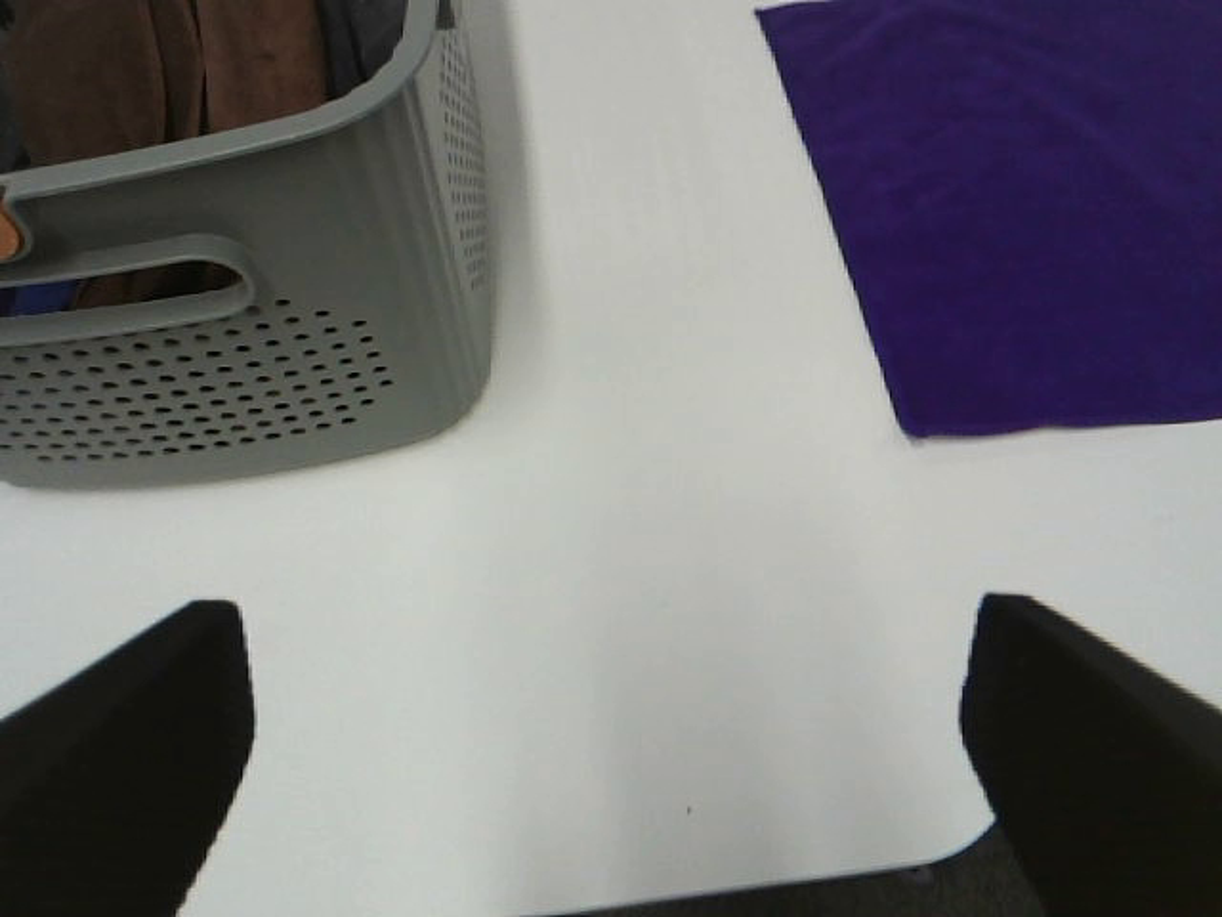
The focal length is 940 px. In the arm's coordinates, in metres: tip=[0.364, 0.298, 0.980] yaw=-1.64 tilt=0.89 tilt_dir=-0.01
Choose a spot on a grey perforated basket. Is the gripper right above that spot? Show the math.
Grey perforated basket: pixel (231, 363)
Where the gripper would land: (641, 857)
Offset right in the picture ≈ -0.144 m
Offset up in the picture ≈ 0.155 m
Picture right, in the arm's axes = (cos(yaw), sin(yaw)) = (cos(-1.64), sin(-1.64)) = (-0.069, -0.998)
Picture up, in the arm's axes = (-sin(yaw), cos(yaw)) = (0.998, -0.069)
Move = offset right × picture right + offset up × picture up = -0.144 × (-0.069, -0.998) + 0.155 × (0.998, -0.069) = (0.165, 0.133) m
New position = tip + move = (0.364, 0.298) + (0.165, 0.133) = (0.529, 0.431) m
Distance to move = √(0.165² + 0.133²) = 0.212 m
Lined up (within 0.02 m)? 0.212 ≥ 0.02, so no
